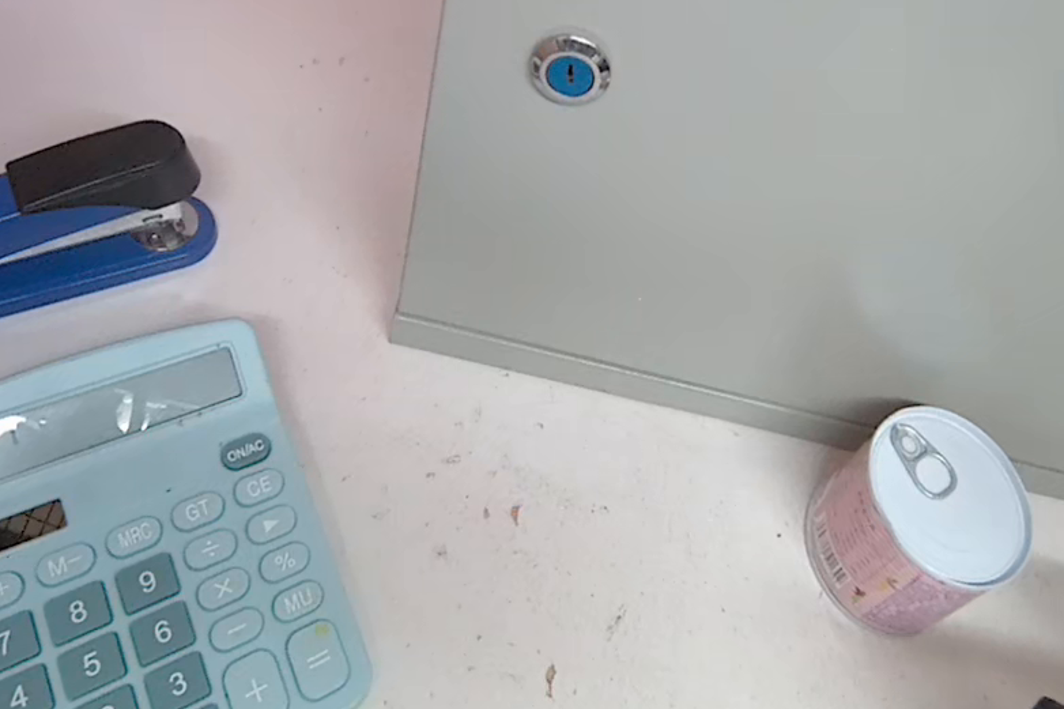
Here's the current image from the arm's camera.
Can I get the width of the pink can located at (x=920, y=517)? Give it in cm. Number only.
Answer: 9
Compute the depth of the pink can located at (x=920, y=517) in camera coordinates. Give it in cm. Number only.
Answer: 37
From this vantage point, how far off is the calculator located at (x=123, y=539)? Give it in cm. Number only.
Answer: 32
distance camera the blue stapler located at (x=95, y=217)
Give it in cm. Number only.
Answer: 37
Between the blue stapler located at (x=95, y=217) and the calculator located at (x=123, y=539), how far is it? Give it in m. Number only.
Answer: 0.12
